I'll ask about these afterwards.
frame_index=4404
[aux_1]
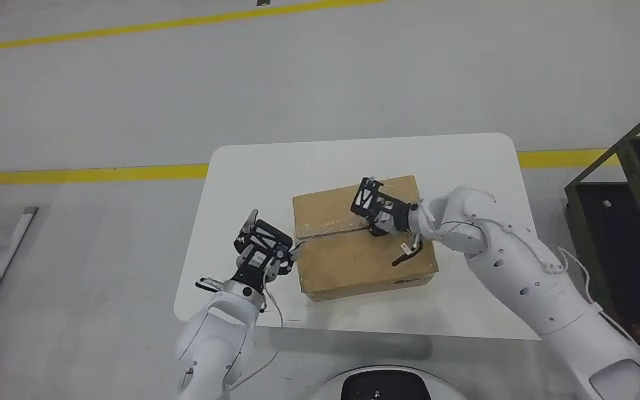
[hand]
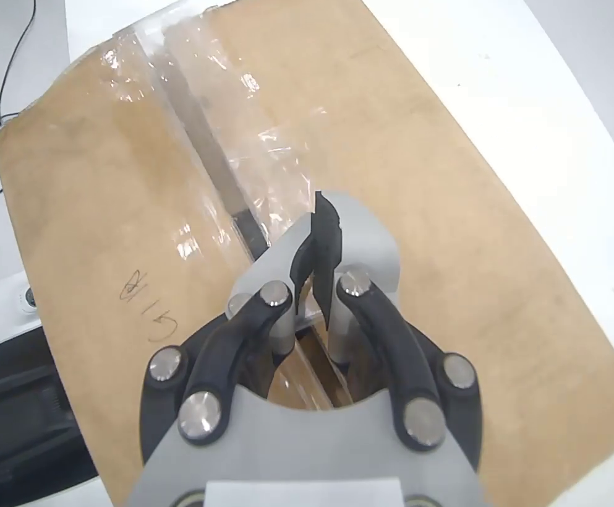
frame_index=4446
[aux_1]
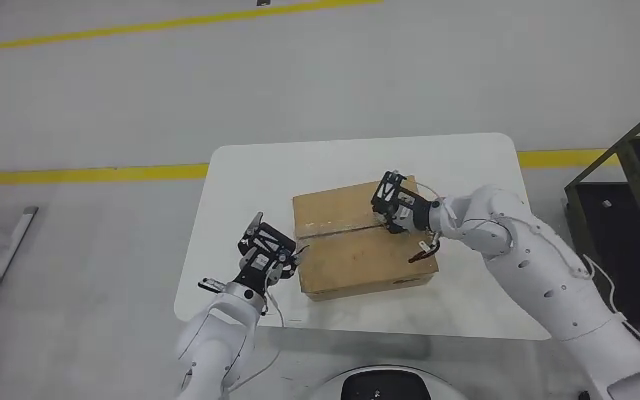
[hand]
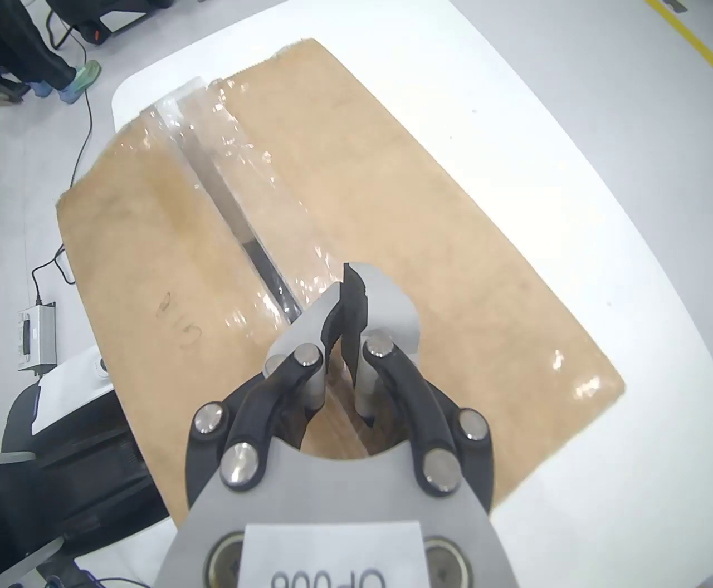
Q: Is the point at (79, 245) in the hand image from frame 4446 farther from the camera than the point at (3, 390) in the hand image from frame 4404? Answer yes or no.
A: No.
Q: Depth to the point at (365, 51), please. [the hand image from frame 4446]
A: 39.0 centimetres.
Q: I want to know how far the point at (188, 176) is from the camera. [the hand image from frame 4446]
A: 16.9 centimetres.
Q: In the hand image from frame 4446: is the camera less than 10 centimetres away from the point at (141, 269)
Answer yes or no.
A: No.
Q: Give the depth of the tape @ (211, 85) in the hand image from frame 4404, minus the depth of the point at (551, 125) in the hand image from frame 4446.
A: -17.6 centimetres.
